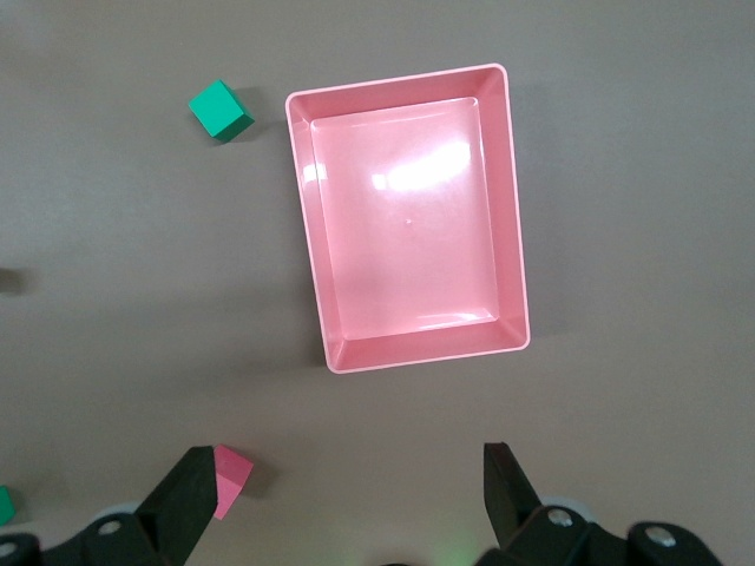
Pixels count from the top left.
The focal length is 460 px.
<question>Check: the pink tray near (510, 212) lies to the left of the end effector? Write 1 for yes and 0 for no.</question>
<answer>0</answer>
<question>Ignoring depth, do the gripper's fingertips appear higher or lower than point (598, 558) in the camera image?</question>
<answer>Higher</answer>
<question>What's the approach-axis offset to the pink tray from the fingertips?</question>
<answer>371 mm</answer>
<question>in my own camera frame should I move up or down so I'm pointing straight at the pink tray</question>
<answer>Up</answer>
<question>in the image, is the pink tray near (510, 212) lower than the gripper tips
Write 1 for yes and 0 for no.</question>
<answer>0</answer>
